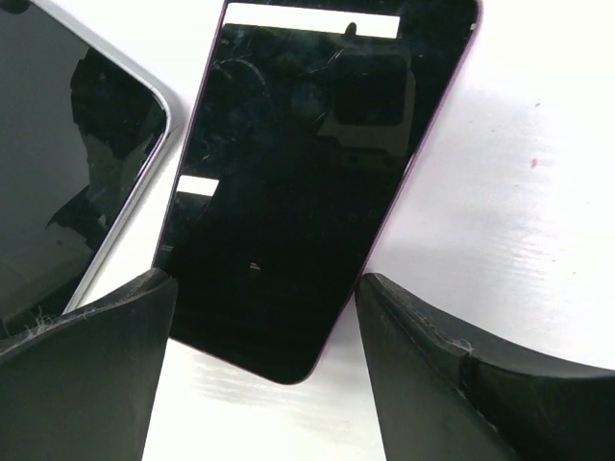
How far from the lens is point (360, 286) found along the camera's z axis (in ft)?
0.483

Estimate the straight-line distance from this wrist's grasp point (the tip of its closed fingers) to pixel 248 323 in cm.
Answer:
1.7

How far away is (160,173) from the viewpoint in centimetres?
14.6

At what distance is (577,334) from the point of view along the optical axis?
0.154m

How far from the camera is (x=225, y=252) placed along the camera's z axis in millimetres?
143

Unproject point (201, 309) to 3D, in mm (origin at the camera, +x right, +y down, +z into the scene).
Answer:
(-39, 29, 150)

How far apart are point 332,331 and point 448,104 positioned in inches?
3.53

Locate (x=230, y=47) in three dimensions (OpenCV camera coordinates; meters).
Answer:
(-0.024, -0.056, 0.124)

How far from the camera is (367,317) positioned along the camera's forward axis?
0.139 meters

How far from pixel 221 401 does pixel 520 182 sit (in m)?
0.142

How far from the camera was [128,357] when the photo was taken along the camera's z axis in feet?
0.321

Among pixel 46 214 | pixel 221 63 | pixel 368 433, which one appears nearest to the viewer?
pixel 221 63

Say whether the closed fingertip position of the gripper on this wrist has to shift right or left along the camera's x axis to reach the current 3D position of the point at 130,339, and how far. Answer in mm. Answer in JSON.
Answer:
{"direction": "left", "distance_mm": 29}

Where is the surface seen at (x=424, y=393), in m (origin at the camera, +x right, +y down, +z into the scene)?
(0.024, 0.034, 0.090)

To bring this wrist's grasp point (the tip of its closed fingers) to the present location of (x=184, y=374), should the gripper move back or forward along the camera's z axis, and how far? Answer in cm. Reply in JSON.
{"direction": "forward", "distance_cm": 2.4}

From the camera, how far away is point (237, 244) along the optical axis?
0.142 m

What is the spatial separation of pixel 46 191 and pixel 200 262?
0.211 ft

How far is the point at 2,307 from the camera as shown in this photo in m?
0.162

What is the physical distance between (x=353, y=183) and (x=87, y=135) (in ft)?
0.305

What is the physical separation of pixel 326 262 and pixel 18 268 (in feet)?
0.403

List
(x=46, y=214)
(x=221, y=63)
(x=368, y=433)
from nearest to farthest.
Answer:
(x=221, y=63) → (x=46, y=214) → (x=368, y=433)

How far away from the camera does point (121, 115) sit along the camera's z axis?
0.443 ft

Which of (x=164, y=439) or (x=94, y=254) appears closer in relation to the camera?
(x=94, y=254)

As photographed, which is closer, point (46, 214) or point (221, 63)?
point (221, 63)

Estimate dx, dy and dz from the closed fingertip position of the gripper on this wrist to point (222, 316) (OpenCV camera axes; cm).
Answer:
(-1.6, 1.4, 0.2)

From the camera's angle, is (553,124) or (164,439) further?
(164,439)

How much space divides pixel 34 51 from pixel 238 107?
74 mm
